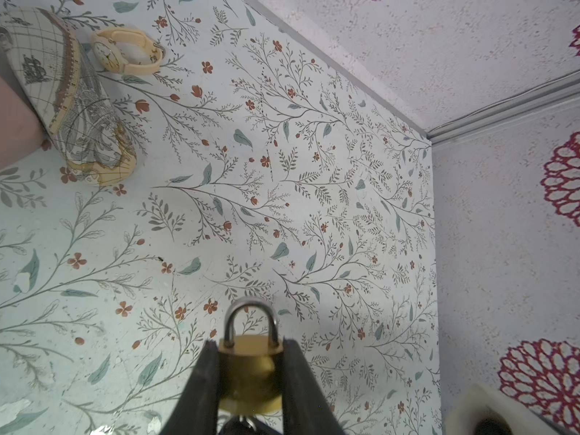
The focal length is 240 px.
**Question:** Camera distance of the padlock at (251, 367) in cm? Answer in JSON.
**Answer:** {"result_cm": 7.6}

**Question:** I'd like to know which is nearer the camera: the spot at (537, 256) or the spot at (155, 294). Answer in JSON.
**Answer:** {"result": "spot at (155, 294)"}

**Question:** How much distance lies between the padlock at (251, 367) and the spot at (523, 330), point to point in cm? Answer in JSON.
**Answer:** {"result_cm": 67.7}

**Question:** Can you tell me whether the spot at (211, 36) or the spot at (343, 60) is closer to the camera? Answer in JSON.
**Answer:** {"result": "spot at (211, 36)"}

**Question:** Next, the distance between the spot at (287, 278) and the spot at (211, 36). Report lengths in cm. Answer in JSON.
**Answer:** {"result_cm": 34.0}

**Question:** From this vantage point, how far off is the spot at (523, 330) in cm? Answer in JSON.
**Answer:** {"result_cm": 55.0}

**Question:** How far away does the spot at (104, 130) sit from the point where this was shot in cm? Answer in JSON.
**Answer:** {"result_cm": 20.3}

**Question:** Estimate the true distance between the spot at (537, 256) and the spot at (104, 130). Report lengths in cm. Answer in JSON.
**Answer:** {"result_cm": 75.6}

